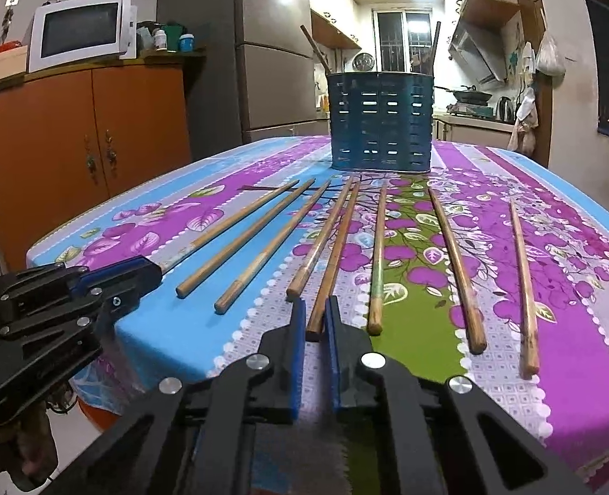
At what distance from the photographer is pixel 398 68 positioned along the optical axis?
2.95 m

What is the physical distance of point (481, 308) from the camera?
0.402 ft

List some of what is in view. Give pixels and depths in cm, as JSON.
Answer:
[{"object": "dark chopstick", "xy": [335, 258], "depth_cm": 17.4}]

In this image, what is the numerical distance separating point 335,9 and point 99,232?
112.06 inches

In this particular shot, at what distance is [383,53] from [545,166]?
9.195 ft

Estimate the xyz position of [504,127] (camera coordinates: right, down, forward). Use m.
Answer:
(1.205, -0.724, 1.273)

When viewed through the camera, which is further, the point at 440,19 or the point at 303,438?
the point at 440,19

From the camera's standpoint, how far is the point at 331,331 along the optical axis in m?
0.10

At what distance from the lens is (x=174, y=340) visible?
122 mm

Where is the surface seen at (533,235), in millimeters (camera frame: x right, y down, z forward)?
(195, -9, 182)

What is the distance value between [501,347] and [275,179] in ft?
1.08

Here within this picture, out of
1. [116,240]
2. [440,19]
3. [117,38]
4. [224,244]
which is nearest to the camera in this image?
[224,244]

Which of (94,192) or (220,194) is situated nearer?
(220,194)

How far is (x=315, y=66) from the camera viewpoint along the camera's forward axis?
2.58m

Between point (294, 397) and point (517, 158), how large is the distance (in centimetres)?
71.7

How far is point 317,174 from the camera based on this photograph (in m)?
0.38

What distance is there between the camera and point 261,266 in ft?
0.57

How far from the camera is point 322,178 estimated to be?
1.162 ft
